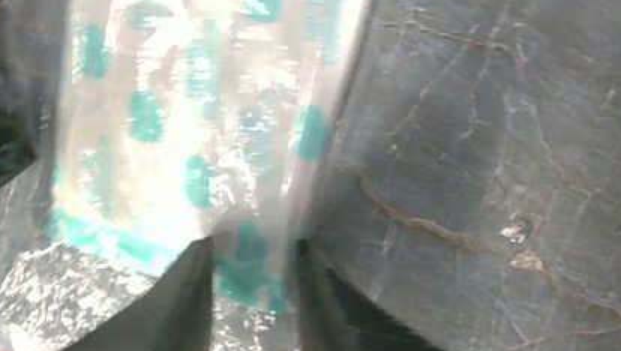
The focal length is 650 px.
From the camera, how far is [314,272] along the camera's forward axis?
0.122 m

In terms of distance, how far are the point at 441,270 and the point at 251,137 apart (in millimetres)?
53

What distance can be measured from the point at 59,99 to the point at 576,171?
0.393 ft

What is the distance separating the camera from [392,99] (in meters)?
0.143

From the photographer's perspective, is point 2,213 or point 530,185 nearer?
point 530,185

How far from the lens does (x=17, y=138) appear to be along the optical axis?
15.0cm

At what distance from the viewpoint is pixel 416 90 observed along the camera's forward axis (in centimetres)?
14.1

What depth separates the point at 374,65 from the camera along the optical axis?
0.142 meters

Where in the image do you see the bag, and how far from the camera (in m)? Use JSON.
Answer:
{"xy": [213, 72], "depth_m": 0.145}

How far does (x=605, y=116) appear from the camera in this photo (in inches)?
5.36

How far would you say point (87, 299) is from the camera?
165 millimetres

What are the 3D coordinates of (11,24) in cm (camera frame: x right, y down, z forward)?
(-7.4, -3.7, 15.5)

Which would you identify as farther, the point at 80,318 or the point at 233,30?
the point at 80,318

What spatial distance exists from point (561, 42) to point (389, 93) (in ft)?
0.117

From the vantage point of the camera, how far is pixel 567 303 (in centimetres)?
14.6

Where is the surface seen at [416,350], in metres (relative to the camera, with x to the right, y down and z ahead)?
(0.014, 0.023, 0.086)

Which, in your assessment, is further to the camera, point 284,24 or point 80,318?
point 80,318

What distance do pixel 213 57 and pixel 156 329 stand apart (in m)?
0.072
